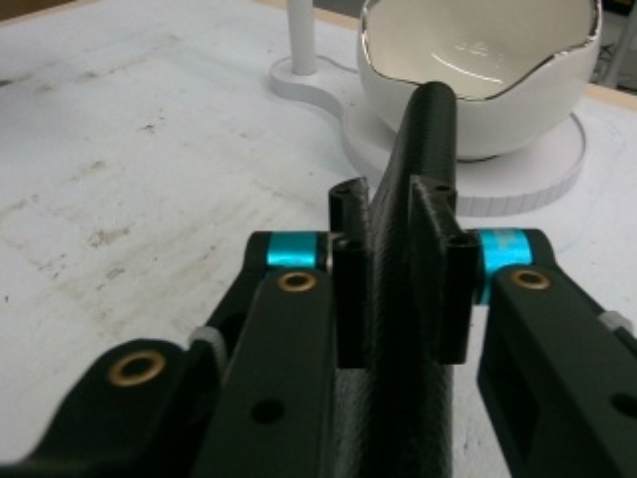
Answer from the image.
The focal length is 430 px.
[request] what is distance of the white bowl located at <480, 68> to the camera
In inches, please. Digits only.
[reply] 11.3
[request] the depth at pixel <122, 126> in inches? Digits only.
[reply] 13.5
[request] i need the depth for pixel <329, 283>
In inches, please. Digits only.
[reply] 2.9
